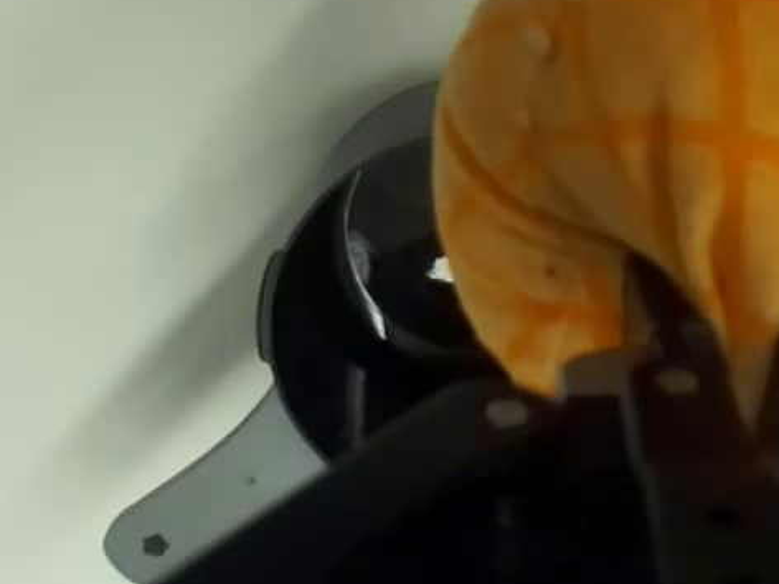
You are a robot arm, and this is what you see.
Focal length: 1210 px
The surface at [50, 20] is 0.0 inches above the table.
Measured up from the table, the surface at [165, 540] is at 2.4 inches.
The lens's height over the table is 15.2 inches.
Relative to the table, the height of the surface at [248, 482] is 2.6 inches.
